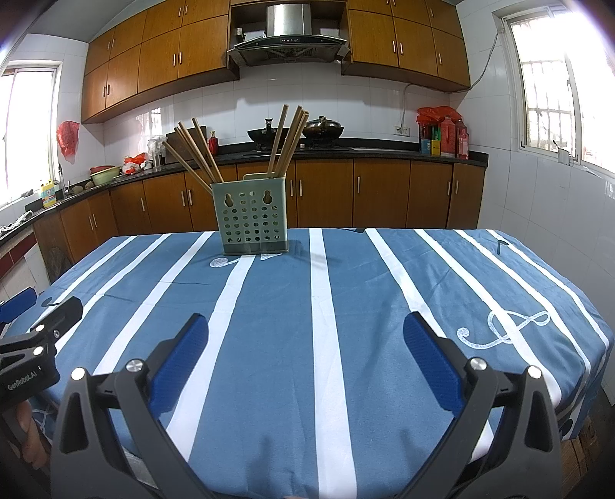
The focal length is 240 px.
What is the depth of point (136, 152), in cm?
173.6
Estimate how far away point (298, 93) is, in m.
1.658
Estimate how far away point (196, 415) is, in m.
0.153
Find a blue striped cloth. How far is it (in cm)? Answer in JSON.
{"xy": [306, 395], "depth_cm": 18.2}
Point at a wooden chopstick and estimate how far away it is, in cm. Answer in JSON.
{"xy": [214, 165], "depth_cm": 35.3}
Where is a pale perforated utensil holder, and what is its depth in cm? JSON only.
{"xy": [250, 207], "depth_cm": 39.6}
